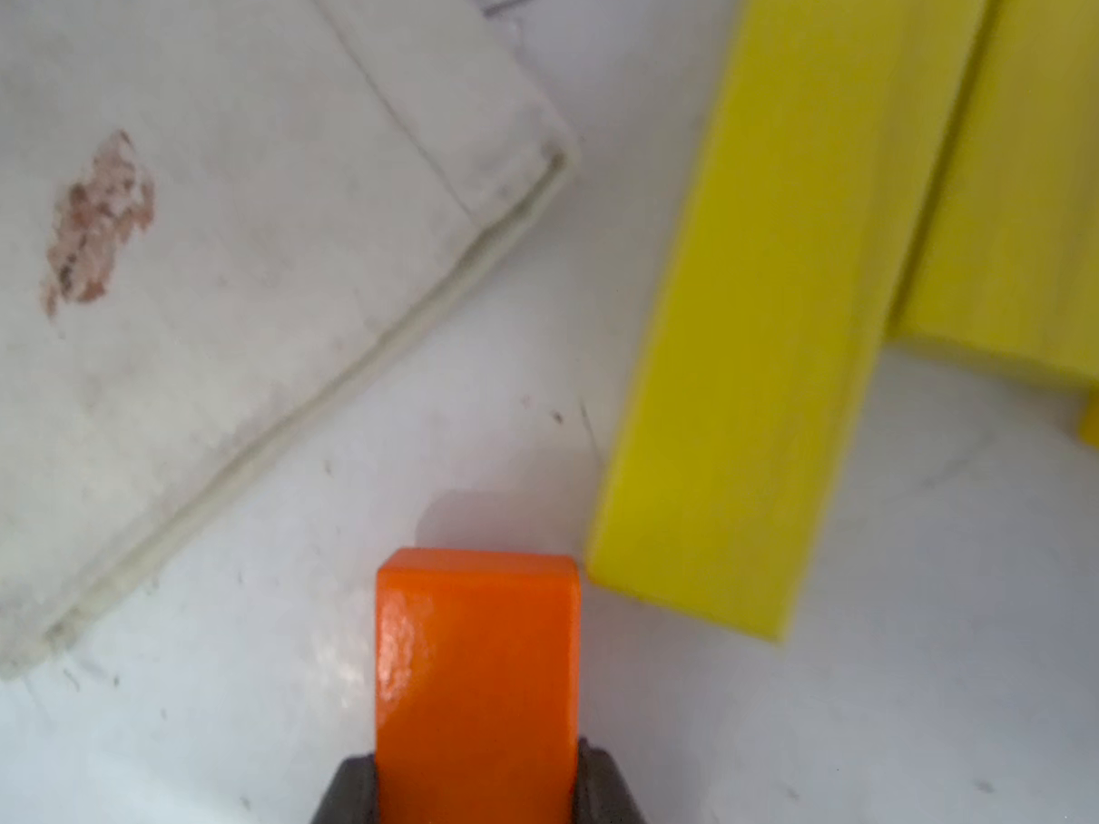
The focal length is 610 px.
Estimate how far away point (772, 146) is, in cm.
8.5
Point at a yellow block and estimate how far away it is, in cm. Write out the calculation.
Location: (785, 268)
Edge pixels: (679, 227), (894, 296)
Size in pixels = √((894 - 679)² + (296 - 227)²) = 226 px
Actual size ≈ 3.0 cm
Distance from the camera = focal length · actual size / size in pixels = 610 · 3.0 / 226 = 8.1 cm
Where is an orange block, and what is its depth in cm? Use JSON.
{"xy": [476, 652], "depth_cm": 8.5}
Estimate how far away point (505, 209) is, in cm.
9.8
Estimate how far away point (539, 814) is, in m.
0.085
